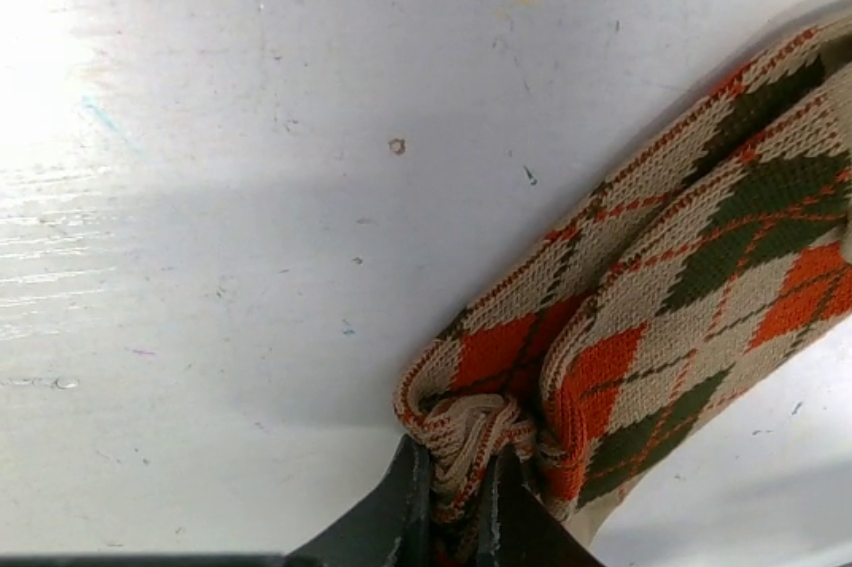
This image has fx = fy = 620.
**Question:** How far should you strafe to line up with the knit near (833, 175)?
[A] left: 7.1 cm [B] right: 7.1 cm
**Answer:** [B] right: 7.1 cm

**Question:** How far is it, along the gripper's heading, from the fingertips to the knit near (833, 175)?
[A] 2.5 cm [B] 5.1 cm [C] 0.6 cm [D] 1.2 cm
**Answer:** [A] 2.5 cm

